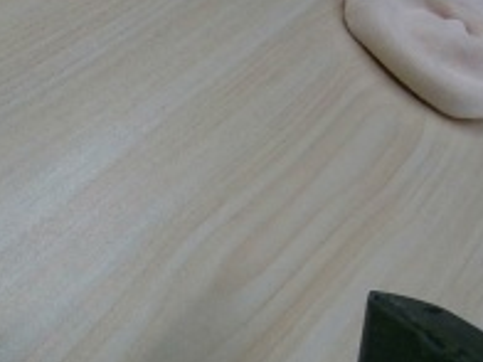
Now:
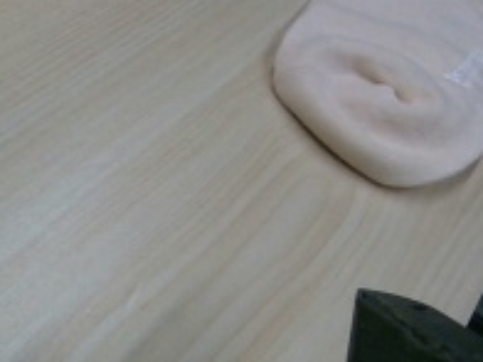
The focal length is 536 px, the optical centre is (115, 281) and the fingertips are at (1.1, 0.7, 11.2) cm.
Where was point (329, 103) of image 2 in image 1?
[401, 36]
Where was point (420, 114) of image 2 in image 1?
out of view
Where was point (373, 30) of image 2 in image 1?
out of view
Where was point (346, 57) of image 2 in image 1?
out of view
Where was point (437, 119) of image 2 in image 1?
out of view
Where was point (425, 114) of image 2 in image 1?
out of view
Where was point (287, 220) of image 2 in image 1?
[362, 146]
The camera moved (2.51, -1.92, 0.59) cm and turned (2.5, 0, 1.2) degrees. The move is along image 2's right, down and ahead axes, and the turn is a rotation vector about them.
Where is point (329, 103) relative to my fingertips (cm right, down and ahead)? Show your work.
Same point in image 1: (401, 36)
Lens distortion: small
Without the rotation = (401, 36) rotated by (-2.5, 0, -1.2) degrees = (391, 58)
Parallax in x = 391 − 329 = 62 px
Pixels from centre = 391 − 115 = 276 px
Depth = (focal length × move right − pixels from centre × move ahead) ÷ parallax = (536 × 2.51 − 276 × 0.59) ÷ 62 = (1345.36 − 162.84) ÷ 62 = 1182.52 ÷ 62 = 19.1 cm
Right of the camera = (x − centre x) × depth ÷ focal length = (329 − 115) × 19.1 ÷ 536 = 7.6 cm
Down from the camera = (y − centre y) × depth ÷ focal length = (103 − 281) × 19.1 ÷ 536 = -6.3 cm
Offset = (right, down, depth) − fingertips = (7.6, -6.3, 19.1) − (1.1, 0.7, 11.2) = (6.5, -7.0, 7.9) cm
Between the fingers? no
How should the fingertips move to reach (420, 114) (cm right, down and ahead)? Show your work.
Same point in image 1: out of view, so can't triangulate
Depth by eye ≈ 18.7 cm
Right of the camera ≈ 10.8 cm
Down from the camera ≈ -5.9 cm
Offset = (right, down, depth) − fingertips = (10.8, -5.9, 18.7) − (1.1, 0.7, 11.2) = (9.7, -6.6, 7.5) cm
Between the fingers? no
